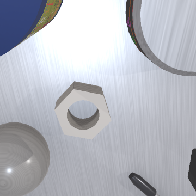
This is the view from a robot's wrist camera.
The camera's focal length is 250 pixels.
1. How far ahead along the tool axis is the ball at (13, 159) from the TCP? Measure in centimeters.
Estimated 4.4 cm.
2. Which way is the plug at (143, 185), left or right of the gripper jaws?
That's right.
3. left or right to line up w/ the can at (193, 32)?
Pretty sure it's right.
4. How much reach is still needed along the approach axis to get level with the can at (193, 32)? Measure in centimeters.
Looks like 6.2 cm.
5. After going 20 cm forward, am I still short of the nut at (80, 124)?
No.
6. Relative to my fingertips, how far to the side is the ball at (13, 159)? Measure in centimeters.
4.9 cm to the left or so.
